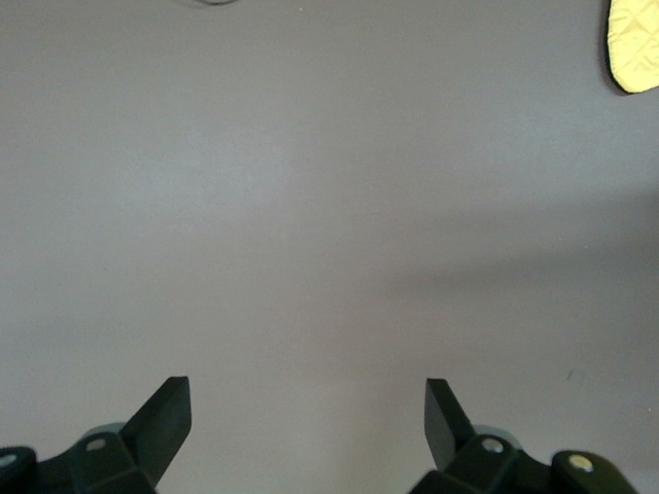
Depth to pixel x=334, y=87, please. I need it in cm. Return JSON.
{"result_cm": 57.1}

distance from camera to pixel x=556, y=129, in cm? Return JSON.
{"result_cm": 56.9}

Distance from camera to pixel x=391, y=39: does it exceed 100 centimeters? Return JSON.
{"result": false}

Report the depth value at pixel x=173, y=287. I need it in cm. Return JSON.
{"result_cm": 62.4}

